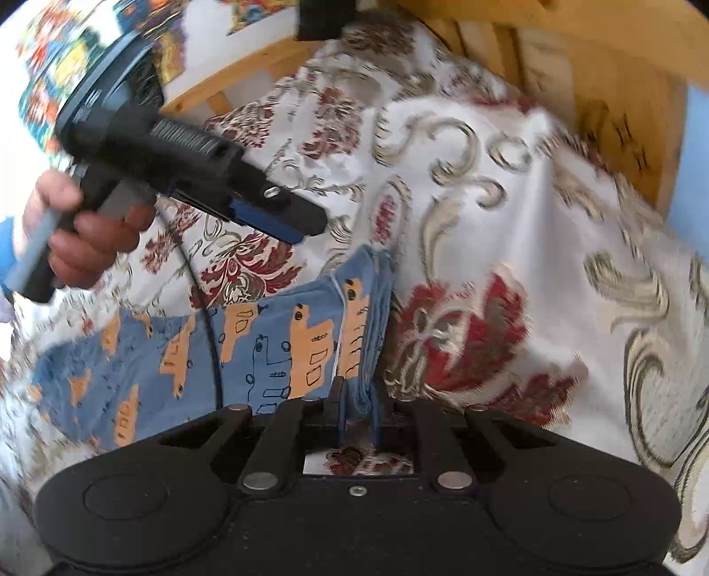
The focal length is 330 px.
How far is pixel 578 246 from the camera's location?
0.433 feet

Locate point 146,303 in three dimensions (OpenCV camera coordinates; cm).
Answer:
(-32.1, -0.2, 42.2)

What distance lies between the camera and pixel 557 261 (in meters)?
0.125

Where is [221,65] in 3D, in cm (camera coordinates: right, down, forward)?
(-39.0, -67.5, 68.9)

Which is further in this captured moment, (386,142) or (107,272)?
(107,272)

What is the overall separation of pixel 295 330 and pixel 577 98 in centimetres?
32.7

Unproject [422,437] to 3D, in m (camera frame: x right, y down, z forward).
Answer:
(0.015, 0.031, 0.072)

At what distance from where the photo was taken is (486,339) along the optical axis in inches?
4.65

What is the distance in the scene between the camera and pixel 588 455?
0.055 m

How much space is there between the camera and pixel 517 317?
0.112 metres

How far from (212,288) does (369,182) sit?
21.6 cm

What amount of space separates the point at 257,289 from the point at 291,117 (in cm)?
38.2

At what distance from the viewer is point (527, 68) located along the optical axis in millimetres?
291

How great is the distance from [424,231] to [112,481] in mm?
192

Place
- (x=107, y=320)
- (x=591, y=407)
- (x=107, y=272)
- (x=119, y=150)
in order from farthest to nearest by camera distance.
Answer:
(x=107, y=272) > (x=107, y=320) > (x=119, y=150) > (x=591, y=407)

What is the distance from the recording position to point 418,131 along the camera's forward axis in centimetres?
23.9

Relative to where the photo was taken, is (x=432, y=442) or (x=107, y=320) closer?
(x=432, y=442)

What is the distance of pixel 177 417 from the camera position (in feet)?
0.864

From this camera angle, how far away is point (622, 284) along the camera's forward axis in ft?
0.379

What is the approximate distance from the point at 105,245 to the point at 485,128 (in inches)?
10.97

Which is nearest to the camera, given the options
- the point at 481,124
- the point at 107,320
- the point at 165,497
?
the point at 165,497

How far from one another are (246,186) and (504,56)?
369mm

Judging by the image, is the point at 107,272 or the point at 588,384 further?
the point at 107,272
